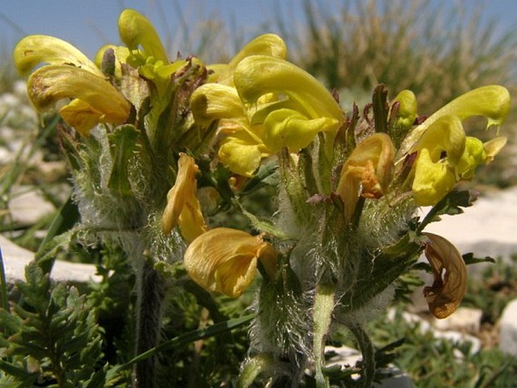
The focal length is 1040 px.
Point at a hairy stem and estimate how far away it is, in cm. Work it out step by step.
Pixel: (148, 324)
Opposite edges: (145, 387), (151, 263)
Size in pixels = sqrt((151 - 145)^2 + (387 - 263)^2) = 124 px
Actual size: about 2.2 cm
Distance from the camera = focal length * actual size / size in pixels = 1040 * 2.2 / 124 = 18.5 cm
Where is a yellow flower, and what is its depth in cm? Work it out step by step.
Pixel: (265, 111)
Opposite edges: (195, 120), (336, 102)
Size in pixels = sqrt((336 - 195)^2 + (120 - 102)^2) = 142 px
Actual size: about 2.2 cm
Distance from the camera = focal length * actual size / size in pixels = 1040 * 2.2 / 142 = 16.1 cm
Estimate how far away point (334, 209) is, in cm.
16.1
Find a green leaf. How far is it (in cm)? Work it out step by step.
Pixel: (187, 340)
Opposite edges: (107, 373), (255, 314)
Size in pixels = sqrt((255 - 107)^2 + (373 - 314)^2) = 159 px
Actual size: about 2.7 cm
Distance from the camera = focal length * actual size / size in pixels = 1040 * 2.7 / 159 = 17.7 cm
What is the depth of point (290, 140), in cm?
15.7
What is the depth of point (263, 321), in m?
0.166
